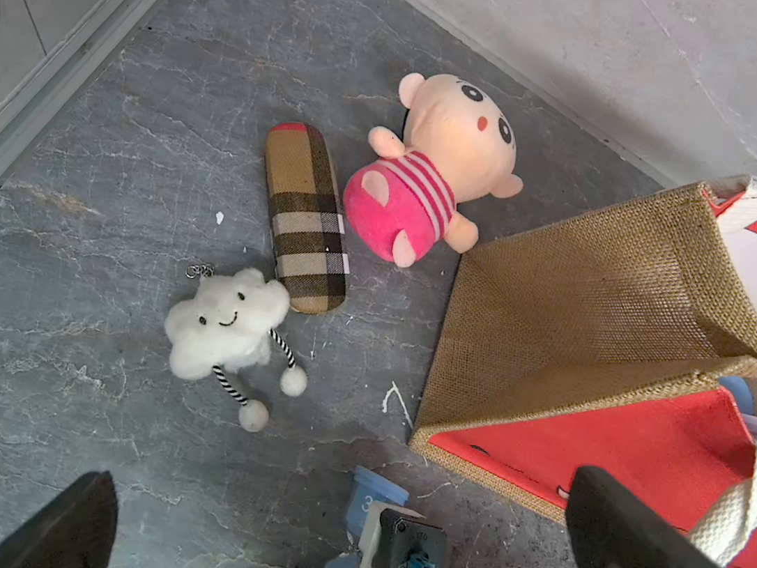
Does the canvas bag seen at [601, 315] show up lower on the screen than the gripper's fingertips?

No.

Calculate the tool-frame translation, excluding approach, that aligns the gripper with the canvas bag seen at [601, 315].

Right: 0.172 m / down: 0.094 m.

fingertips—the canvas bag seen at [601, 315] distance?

Approximately 0.274 m.

